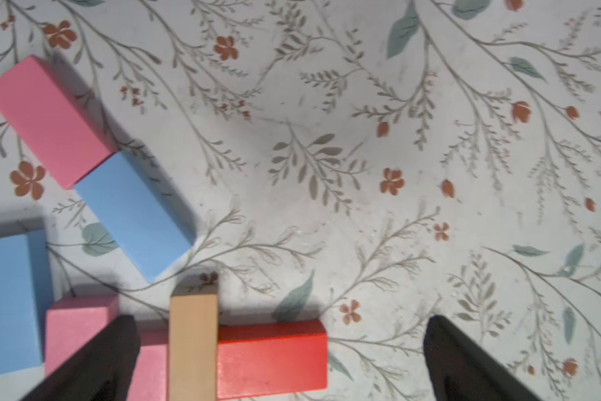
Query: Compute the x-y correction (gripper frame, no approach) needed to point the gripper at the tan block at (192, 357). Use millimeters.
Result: left: 45; down: 71
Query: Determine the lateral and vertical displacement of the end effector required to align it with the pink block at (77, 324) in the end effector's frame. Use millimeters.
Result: left: 100; down: 50
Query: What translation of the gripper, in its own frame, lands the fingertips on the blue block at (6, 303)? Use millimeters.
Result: left: 131; down: 38; forward: 40
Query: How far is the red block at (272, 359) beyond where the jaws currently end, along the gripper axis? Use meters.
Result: 0.039
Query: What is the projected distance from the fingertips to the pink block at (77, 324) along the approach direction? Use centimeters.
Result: 3.8
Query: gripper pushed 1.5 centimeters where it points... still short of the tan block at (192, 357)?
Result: yes
